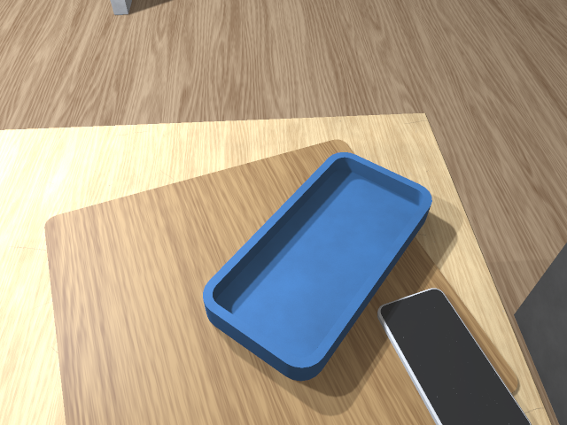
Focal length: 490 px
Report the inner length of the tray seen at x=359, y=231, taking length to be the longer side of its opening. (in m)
0.23

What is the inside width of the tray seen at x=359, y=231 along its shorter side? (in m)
0.11

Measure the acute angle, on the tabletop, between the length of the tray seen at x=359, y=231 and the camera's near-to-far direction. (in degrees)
36

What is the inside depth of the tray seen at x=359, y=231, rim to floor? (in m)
0.02

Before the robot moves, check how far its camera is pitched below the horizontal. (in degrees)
49

